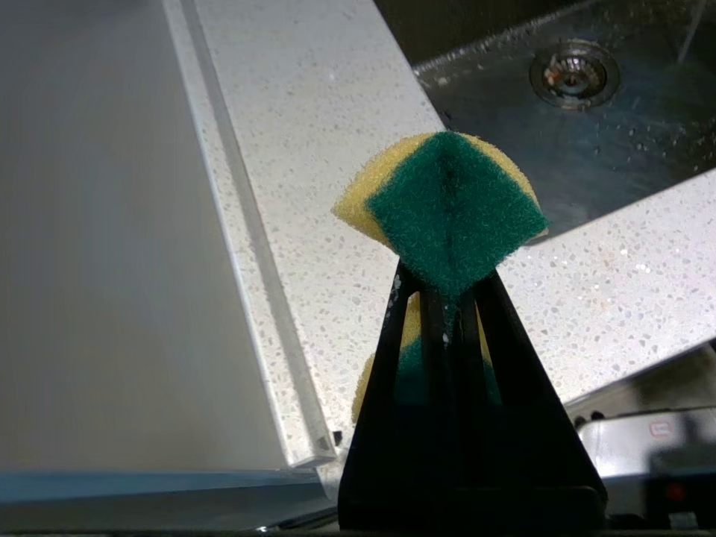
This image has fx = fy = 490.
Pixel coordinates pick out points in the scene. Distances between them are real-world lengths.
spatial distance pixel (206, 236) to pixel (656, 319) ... 27.3 cm
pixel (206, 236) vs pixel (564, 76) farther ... pixel (564, 76)
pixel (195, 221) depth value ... 27.9 cm
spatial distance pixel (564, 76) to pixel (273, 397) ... 60.9 cm
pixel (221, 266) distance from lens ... 29.1 cm
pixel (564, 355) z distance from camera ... 28.4 cm
